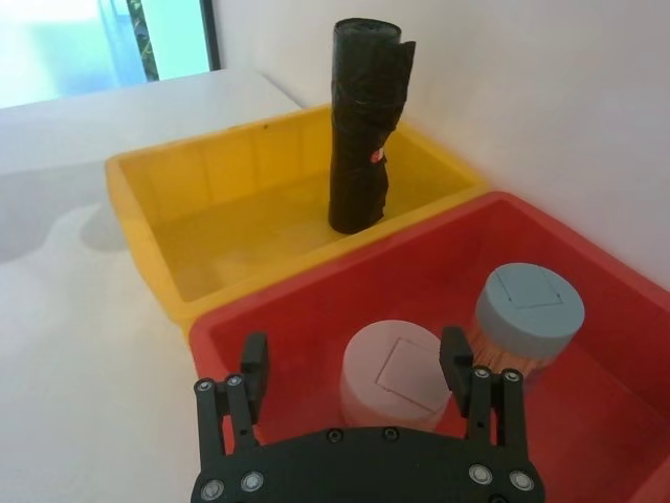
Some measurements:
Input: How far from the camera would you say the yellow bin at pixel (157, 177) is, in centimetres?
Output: I'd say 34.1 cm.
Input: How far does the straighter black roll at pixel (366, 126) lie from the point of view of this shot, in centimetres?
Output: Its depth is about 28.5 cm.
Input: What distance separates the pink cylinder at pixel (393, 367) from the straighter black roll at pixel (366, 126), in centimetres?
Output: About 17.5 cm.
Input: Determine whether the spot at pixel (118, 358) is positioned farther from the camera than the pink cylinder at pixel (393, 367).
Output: Yes
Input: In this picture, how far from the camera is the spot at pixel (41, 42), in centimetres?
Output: Estimated at 126.1 cm.
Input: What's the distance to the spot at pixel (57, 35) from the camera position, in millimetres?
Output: Depth: 1271 mm.
